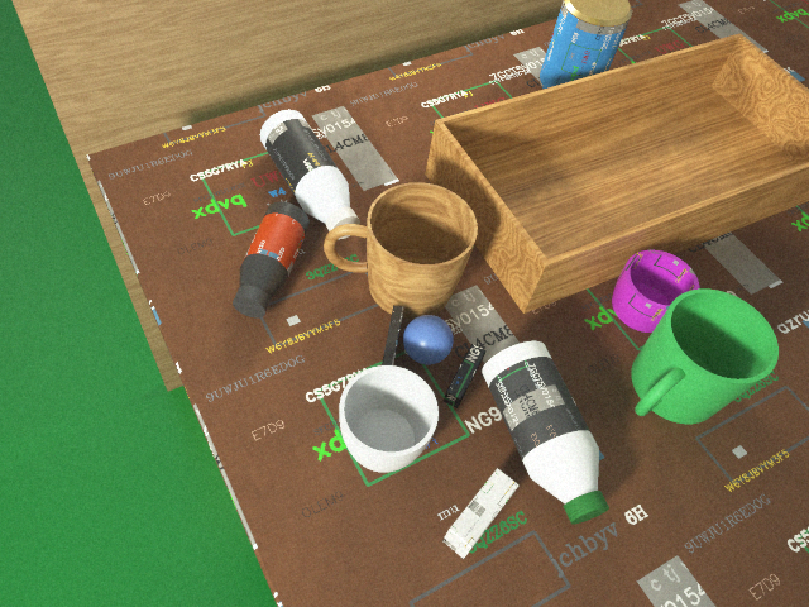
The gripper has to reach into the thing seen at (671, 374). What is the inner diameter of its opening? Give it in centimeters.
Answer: 8 cm
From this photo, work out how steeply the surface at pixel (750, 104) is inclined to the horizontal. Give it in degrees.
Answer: 90 deg
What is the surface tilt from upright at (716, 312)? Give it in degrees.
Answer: 3 deg
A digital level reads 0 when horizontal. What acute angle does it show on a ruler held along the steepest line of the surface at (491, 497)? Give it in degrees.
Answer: 0 deg
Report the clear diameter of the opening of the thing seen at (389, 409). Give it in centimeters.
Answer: 7 cm
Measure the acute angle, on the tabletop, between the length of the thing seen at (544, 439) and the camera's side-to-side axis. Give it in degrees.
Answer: 71 deg
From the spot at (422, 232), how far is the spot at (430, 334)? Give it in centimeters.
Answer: 12 cm
